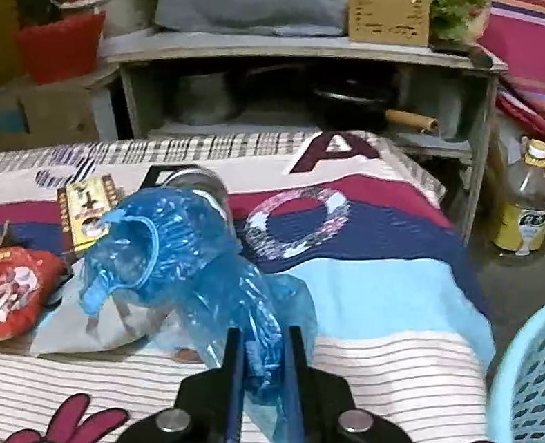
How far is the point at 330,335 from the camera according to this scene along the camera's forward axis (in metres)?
0.239

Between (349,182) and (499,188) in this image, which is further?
(499,188)

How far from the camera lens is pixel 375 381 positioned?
21.0 centimetres

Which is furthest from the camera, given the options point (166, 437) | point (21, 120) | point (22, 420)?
point (21, 120)

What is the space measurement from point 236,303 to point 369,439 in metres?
0.064

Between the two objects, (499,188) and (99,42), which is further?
(499,188)

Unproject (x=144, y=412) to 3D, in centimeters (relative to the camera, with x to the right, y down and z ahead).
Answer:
(-6.8, 10.3, 20.6)

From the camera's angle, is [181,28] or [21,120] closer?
[21,120]

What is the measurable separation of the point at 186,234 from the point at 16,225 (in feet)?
1.055

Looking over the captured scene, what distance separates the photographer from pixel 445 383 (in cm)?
20.2

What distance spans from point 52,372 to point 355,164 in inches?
12.19

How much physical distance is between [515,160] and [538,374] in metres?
0.903

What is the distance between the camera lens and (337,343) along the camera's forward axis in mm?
234

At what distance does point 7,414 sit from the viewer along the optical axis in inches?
7.79

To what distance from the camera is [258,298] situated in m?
0.124

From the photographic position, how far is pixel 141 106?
34.30 inches

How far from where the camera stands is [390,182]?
371mm

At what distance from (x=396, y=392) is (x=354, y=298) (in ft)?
0.232

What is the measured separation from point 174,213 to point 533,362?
0.254m

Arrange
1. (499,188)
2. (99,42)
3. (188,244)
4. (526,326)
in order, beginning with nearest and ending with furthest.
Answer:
(188,244), (526,326), (99,42), (499,188)

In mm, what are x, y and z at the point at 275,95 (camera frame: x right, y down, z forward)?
(9, -291, 952)

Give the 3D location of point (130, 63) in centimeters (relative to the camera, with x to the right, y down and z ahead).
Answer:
(-28.9, -32.4, 79.5)

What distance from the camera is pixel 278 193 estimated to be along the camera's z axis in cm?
38.6
